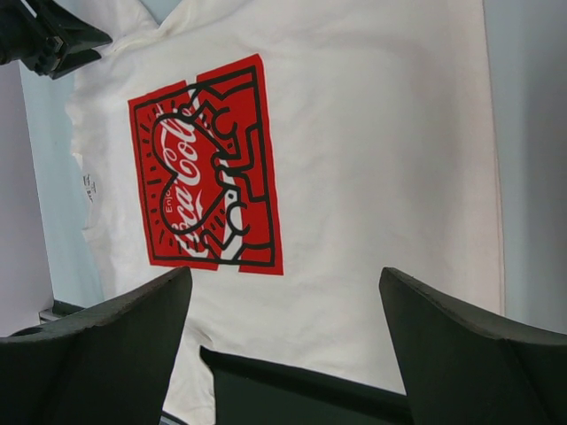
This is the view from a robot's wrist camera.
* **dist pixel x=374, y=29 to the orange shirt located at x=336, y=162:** not in frame
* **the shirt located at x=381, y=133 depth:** 13.3 inches
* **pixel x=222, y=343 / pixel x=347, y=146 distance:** 13.3 inches
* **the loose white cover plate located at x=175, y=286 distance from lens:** can't see any loose white cover plate
